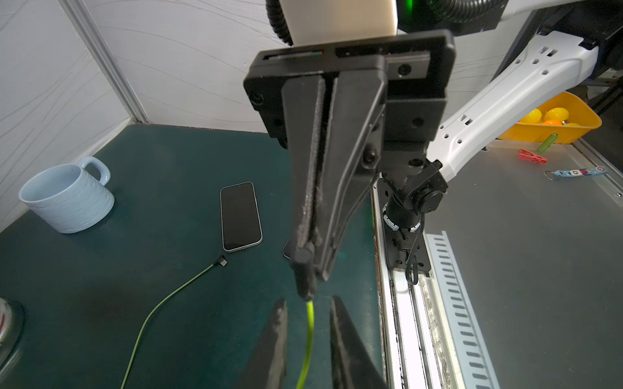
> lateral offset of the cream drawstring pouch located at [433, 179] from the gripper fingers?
cream drawstring pouch not visible
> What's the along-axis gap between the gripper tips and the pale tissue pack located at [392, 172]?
no pale tissue pack in view
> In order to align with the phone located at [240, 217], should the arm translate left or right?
left
